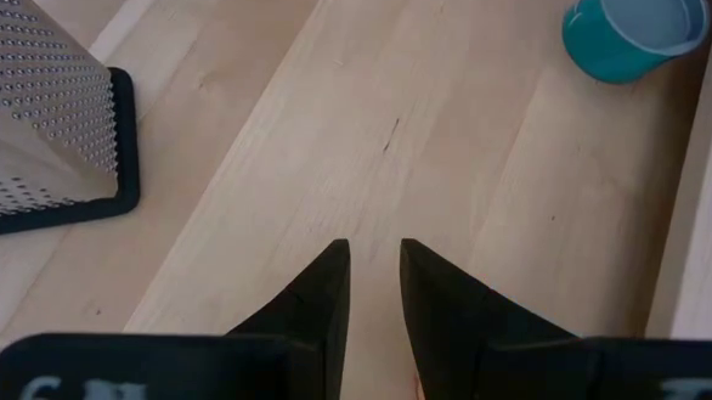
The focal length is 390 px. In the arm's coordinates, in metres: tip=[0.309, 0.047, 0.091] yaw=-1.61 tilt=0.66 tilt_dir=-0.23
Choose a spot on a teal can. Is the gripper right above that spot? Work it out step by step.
Teal can: pixel (637, 22)
Spot straight below the gripper: (329, 276)
Gap right in the picture ≈ 0.170 m
Gap up in the picture ≈ 0.138 m
Picture right, in the arm's axes = (cos(yaw), sin(yaw)) = (cos(-1.61), sin(-1.61)) = (-0.039, -0.999)
Picture up, in the arm's axes = (-sin(yaw), cos(yaw)) = (0.999, -0.039)
Move = gap right * picture right + gap up * picture up = 0.170 * (-0.039, -0.999) + 0.138 * (0.999, -0.039) = (0.131, -0.175) m
Goal = tip + move = (0.309, 0.047) + (0.131, -0.175) = (0.440, -0.128) m
Length of the move = sqrt(0.131^2 + (-0.175)^2) = 0.219 m
Lined up (within 0.02 m)? 0.219 >= 0.02, so no
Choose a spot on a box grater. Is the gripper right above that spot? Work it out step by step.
Box grater: pixel (39, 113)
Spot straight below the gripper: (329, 276)
Gap right in the picture ≈ -0.110 m
Gap up in the picture ≈ 0.049 m
Picture right, in the arm's axes = (cos(yaw), sin(yaw)) = (cos(-1.61), sin(-1.61)) = (-0.039, -0.999)
Picture up, in the arm's axes = (-sin(yaw), cos(yaw)) = (0.999, -0.039)
Move = gap right * picture right + gap up * picture up = -0.110 * (-0.039, -0.999) + 0.049 * (0.999, -0.039) = (0.053, 0.108) m
Goal = tip + move = (0.309, 0.047) + (0.053, 0.108) = (0.362, 0.155) m
Length of the move = sqrt(0.053^2 + 0.108^2) = 0.120 m
Lined up (within 0.02 m)? 0.120 >= 0.02, so no
